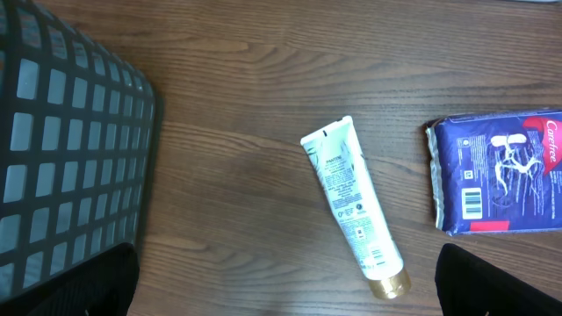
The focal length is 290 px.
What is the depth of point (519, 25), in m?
0.338
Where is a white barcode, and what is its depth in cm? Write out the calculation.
Location: (471, 193)
Endpoints: (472, 188), (472, 219)
Apparent span = 219 - 188 = 31 px
Actual span ≈ 3.3 cm
Distance = focal length × actual span / apparent span = 290 × 3.3 / 31 = 30.9 cm
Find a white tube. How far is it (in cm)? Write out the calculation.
Location: (330, 145)
Endpoints: (324, 127), (400, 294)
Apparent span = √((400 - 324)² + (294 - 127)²) = 183 px
Actual span ≈ 21.2 cm
Distance = focal length × actual span / apparent span = 290 × 21.2 / 183 = 33.6 cm
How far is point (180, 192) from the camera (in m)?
0.406
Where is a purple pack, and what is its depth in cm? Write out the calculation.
Location: (496, 150)
Endpoints: (493, 113), (500, 231)
Apparent span = √((500 - 493)² + (231 - 113)²) = 118 px
Actual span ≈ 12.5 cm
Distance = focal length × actual span / apparent span = 290 × 12.5 / 118 = 30.7 cm
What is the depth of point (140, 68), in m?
0.410
